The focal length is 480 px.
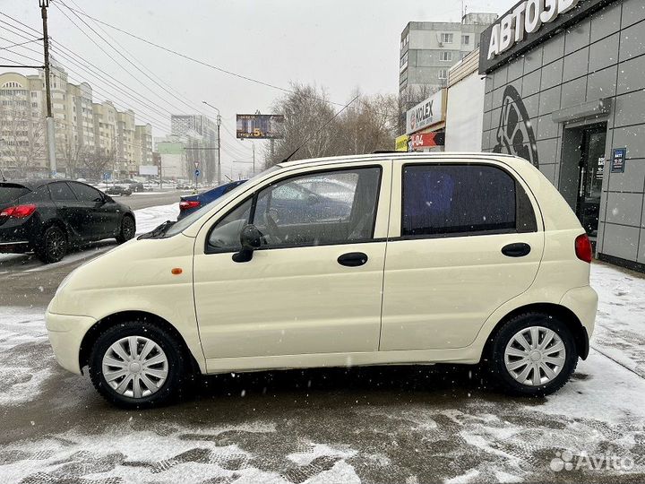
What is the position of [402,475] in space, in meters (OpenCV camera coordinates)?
(0.45, 1.31, 2.69)

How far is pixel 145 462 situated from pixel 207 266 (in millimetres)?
1281

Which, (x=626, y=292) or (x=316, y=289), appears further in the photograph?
(x=626, y=292)

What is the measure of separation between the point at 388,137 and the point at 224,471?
50339 mm

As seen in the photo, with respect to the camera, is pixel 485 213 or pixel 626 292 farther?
pixel 626 292

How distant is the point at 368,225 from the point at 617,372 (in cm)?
262

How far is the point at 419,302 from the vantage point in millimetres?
3447

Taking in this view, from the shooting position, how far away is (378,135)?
4791 cm

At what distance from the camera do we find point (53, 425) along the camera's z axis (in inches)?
131

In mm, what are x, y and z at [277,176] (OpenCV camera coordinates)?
(-339, -493, 3588)

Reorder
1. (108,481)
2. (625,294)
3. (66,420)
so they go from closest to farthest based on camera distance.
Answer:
(108,481), (66,420), (625,294)

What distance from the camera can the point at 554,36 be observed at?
1132cm

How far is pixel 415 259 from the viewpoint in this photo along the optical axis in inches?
135

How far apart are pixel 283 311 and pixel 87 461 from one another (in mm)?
1493

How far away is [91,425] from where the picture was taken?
3.31m

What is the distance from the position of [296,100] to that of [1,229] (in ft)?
167

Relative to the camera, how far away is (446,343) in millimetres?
3549

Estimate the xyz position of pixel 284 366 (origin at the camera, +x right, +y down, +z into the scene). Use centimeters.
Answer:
(-28, 90, 349)

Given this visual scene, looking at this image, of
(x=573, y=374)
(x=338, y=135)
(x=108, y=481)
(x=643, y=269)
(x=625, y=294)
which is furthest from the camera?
(x=338, y=135)

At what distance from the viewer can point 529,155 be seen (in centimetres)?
1293

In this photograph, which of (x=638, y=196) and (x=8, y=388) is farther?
(x=638, y=196)

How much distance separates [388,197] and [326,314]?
0.96 metres

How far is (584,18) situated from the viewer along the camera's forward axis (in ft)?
33.1
